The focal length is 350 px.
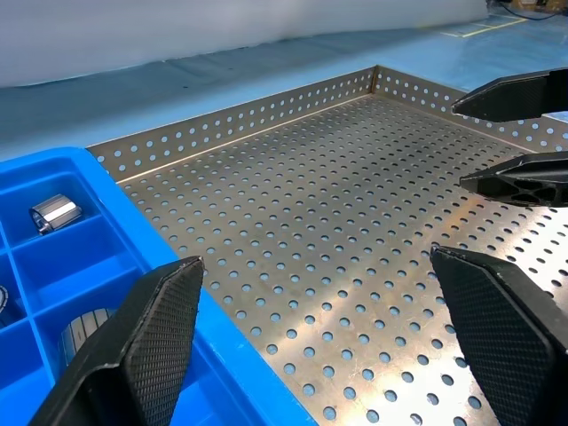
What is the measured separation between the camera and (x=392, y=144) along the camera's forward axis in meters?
0.393

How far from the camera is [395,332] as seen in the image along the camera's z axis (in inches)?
8.29

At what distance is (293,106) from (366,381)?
34.0 centimetres

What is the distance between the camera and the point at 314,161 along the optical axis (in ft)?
1.167

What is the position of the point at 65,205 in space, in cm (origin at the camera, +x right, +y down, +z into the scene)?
(-14.6, -0.8, 23.4)

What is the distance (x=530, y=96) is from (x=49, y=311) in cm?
29.1

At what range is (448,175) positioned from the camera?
34.6 centimetres

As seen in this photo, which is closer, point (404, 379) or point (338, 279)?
point (404, 379)

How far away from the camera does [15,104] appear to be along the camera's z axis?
46.1 cm

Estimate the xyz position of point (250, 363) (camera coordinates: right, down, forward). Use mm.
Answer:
(-12, 54, 129)

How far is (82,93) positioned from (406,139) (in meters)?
0.443

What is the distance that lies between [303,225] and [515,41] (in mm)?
939

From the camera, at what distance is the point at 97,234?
230mm

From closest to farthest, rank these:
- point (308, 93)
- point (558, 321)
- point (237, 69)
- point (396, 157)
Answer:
point (558, 321), point (396, 157), point (308, 93), point (237, 69)

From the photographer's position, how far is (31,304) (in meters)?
0.174

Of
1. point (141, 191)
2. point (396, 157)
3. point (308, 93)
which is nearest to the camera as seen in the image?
point (141, 191)

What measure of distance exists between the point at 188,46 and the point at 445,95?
17.89 inches

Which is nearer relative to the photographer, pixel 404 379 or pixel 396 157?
pixel 404 379

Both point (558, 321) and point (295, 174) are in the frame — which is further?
point (295, 174)

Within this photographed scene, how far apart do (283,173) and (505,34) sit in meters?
0.944

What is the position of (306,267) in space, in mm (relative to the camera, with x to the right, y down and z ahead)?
(17, 36, 248)

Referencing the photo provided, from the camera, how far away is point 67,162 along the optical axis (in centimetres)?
24.7

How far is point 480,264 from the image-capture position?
80 millimetres
